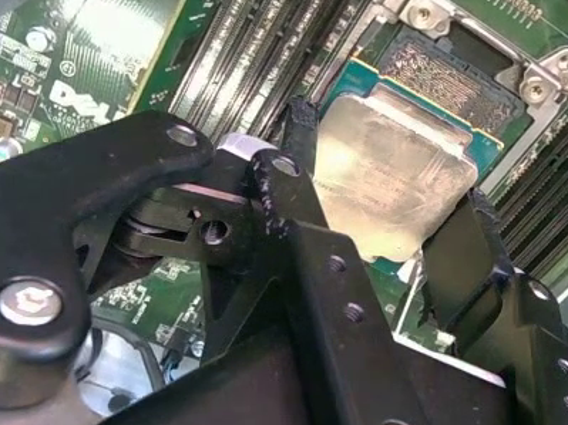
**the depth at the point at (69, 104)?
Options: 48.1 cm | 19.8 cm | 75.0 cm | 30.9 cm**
19.8 cm

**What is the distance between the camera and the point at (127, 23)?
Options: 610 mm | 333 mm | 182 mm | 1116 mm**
182 mm

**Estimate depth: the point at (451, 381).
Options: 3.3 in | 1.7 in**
3.3 in

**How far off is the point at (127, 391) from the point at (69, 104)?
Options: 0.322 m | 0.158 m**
0.158 m

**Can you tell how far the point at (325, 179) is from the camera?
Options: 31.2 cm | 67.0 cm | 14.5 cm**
14.5 cm

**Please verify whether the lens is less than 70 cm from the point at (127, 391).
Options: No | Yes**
Yes

